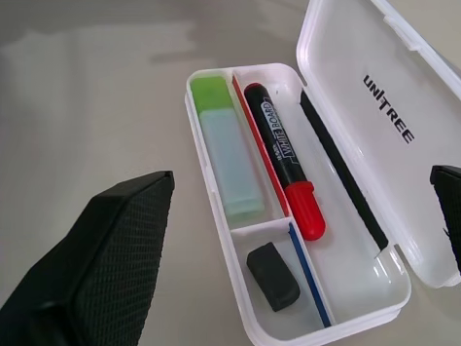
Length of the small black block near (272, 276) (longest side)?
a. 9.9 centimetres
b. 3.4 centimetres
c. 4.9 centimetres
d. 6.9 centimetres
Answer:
b.
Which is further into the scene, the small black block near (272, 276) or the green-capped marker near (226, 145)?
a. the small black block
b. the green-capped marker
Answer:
b.
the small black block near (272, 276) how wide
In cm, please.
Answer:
1.8 centimetres
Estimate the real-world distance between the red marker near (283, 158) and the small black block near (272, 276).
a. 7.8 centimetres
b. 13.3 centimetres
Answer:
a.
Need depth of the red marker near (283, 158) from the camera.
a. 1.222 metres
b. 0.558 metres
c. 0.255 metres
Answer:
c.
